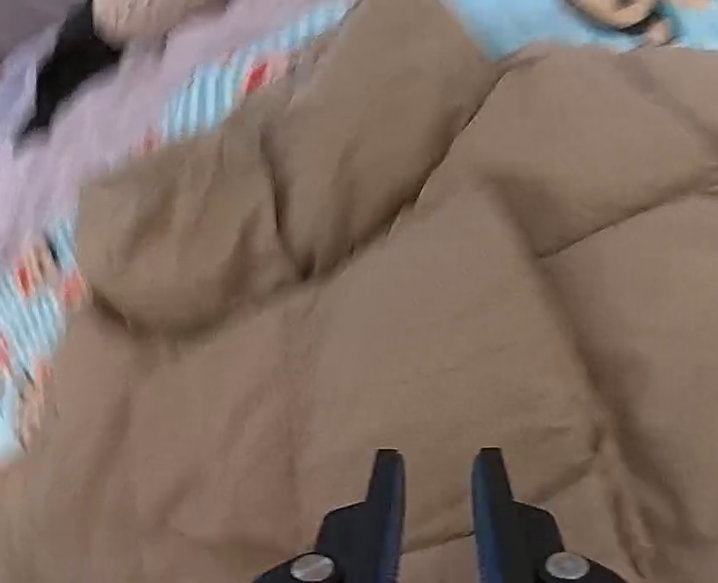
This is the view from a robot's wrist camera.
Quick check: how far is the surface at (685,203) from the surface at (422,67)? Answer in centimetres.
Approximately 11.2 cm
in the picture how much farther away the surface at (422,67) is than the surface at (685,203)
Answer in centimetres.
Approximately 4.9 cm
hey which is further back, the surface at (140,192) or the surface at (162,503)
The surface at (140,192)
At what distance from the camera does the surface at (220,261) appear? Answer in centimetres.
Approximately 22.4 cm
From the camera's point of view, is the surface at (9,358) more than 18 cm away?
Yes
How far away does the surface at (298,8) sit from the point where this was shot? Answer in centimetres.
Approximately 39.4 cm
Distance, the surface at (220,261) to the surface at (9,358)? Answer in centimetres.
Approximately 33.6 cm
